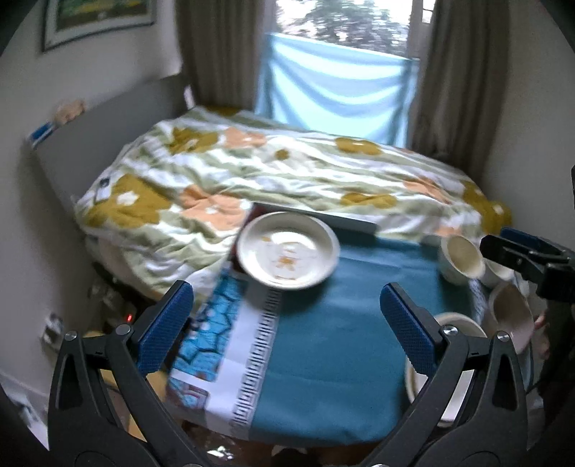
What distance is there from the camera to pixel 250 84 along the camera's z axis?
1.218 m

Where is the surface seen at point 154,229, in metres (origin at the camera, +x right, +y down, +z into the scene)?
(-0.398, 0.029, 0.576)

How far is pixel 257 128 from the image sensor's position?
1239 millimetres

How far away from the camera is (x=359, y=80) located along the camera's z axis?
118.3 cm

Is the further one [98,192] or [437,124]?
[437,124]

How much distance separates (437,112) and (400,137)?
384 millimetres

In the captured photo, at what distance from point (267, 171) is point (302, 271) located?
0.631 metres

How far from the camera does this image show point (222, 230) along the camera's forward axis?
691 mm

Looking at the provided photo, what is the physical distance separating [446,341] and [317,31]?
5.185ft

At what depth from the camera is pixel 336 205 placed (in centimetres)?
79.4

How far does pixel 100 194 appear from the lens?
56.7 cm

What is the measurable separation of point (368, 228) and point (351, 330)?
8.44 inches

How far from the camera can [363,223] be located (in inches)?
17.05

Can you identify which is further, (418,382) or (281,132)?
(281,132)

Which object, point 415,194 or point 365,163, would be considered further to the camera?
point 365,163

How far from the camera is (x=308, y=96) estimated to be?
4.336 feet

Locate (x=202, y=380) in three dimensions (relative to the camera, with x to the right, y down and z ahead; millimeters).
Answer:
(-119, 225, 230)

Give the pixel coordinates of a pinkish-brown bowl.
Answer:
(512, 318)
